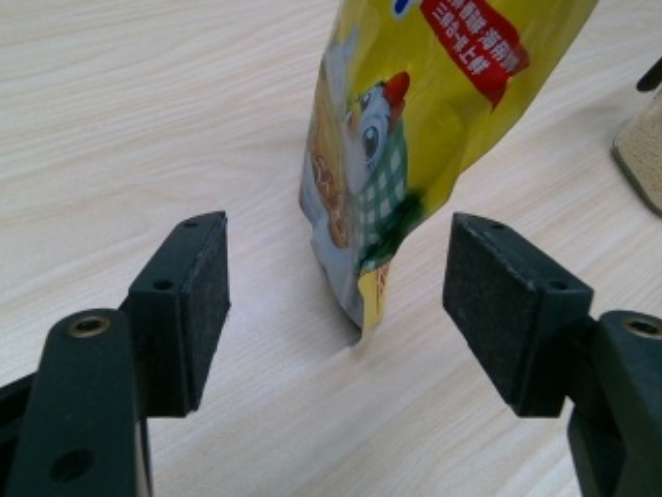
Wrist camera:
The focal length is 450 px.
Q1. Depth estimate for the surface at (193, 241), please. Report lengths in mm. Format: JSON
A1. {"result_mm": 91}

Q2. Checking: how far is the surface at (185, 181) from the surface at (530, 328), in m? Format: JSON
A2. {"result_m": 0.18}

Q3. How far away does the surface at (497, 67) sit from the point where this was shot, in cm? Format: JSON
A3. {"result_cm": 9}

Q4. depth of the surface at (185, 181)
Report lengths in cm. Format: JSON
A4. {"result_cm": 22}

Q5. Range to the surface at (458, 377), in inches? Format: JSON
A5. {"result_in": 7}

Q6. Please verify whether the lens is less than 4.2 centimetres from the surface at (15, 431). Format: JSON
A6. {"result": false}

